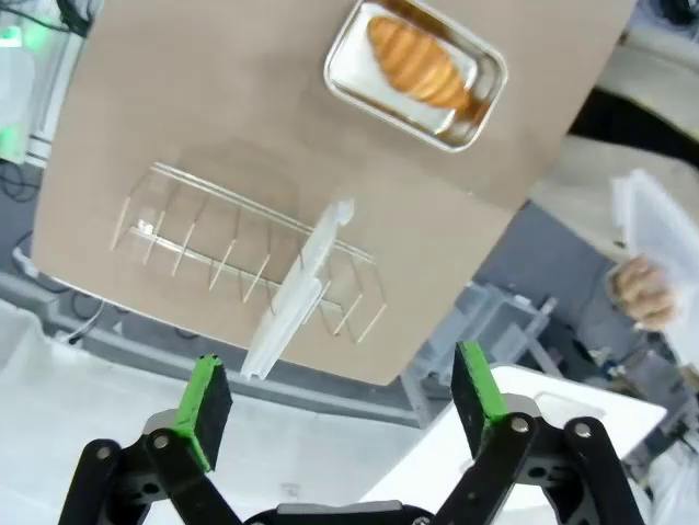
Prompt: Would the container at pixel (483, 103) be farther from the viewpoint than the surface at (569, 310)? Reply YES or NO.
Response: NO.

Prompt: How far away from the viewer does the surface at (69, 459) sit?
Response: 99.4 centimetres.

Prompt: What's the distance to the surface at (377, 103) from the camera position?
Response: 43.5 centimetres.

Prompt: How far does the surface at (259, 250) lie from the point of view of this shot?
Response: 49.3 centimetres.

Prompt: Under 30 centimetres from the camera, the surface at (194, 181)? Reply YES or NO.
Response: NO.

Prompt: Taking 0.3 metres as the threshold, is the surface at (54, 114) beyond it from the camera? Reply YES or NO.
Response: YES.

